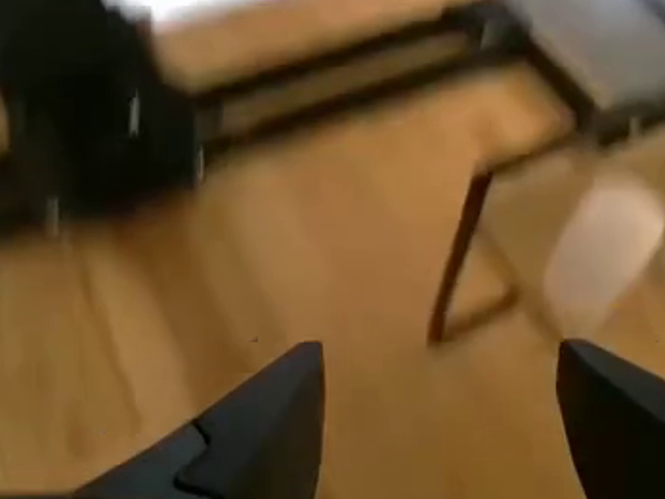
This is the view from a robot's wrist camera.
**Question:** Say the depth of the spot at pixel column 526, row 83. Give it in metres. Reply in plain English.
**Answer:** Roughly 0.554m from the viewpoint.

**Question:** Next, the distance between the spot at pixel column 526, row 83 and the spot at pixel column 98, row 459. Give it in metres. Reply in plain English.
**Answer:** Best guess: 0.455m.

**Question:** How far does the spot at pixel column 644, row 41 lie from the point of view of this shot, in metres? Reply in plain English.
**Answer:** 1.869m or so.

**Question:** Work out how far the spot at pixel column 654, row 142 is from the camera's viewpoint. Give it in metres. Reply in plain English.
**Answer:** I'd estimate 0.318m.

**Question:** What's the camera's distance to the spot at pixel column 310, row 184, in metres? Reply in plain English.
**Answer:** Looks like 0.494m.

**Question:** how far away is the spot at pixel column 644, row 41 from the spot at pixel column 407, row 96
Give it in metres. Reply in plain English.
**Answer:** Roughly 1.692m.

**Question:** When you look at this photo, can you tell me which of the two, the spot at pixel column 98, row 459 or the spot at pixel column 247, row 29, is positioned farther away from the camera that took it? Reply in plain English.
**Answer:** The more distant is the spot at pixel column 247, row 29.

